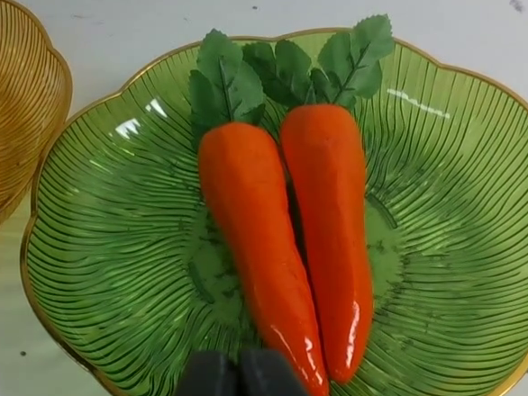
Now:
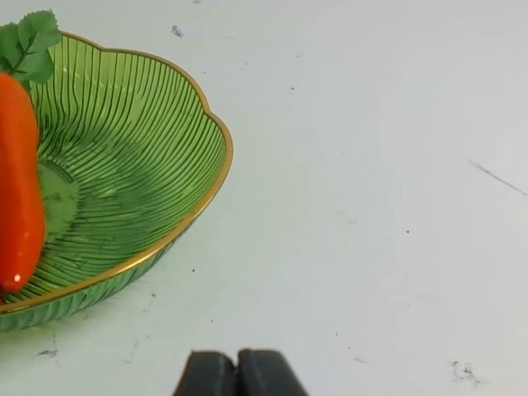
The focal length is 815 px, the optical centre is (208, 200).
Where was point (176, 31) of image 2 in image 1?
[515, 2]
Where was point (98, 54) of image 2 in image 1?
[434, 70]
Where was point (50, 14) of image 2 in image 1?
[384, 19]
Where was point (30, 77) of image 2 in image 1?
[357, 93]
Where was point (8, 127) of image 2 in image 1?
[341, 180]
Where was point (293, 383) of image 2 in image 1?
on the gripper
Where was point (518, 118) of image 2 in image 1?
out of view
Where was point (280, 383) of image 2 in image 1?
on the gripper
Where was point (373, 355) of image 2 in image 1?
out of view
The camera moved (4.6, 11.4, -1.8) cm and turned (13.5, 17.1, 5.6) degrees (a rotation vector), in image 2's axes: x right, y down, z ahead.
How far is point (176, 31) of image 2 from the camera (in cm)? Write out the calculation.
Same point in image 1: (515, 2)
Lens distortion: small
Without the rotation = (515, 2) rotated by (-13.5, -17.1, -5.6) degrees = (243, 190)
Shift in y = 190 - 31 = 159 px
Pixels from centre = 190 - 200 = -10 px
Depth = (focal length * move down - pixels from centre * move ahead) / shift = (815 * 11.4 - (-10) * (-1.8)) / 159 = (9291 - 18) / 159 = 9273 / 159 = 58.3 cm
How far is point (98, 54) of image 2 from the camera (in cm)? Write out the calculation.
Same point in image 1: (434, 70)
Lens distortion: small
Without the rotation = (434, 70) rotated by (-13.5, -17.1, -5.6) degrees = (180, 257)
Shift in y = 257 - 54 = 203 px
Pixels from centre = 257 - 200 = 57 px
Depth = (focal length * move down - pixels from centre * move ahead) / shift = (815 * 11.4 - 57 * (-1.8)) / 203 = (9291 - (-102.6)) / 203 = 9393.6 / 203 = 46.3 cm
